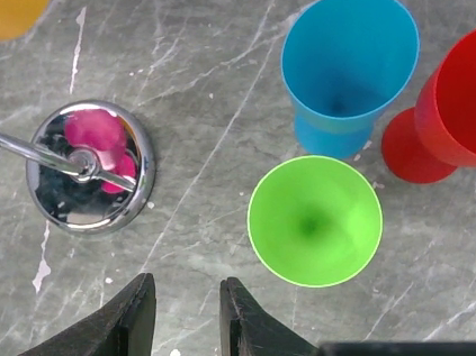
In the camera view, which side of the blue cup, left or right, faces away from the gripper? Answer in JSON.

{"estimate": "right"}

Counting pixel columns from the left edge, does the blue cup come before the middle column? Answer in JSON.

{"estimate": "no"}

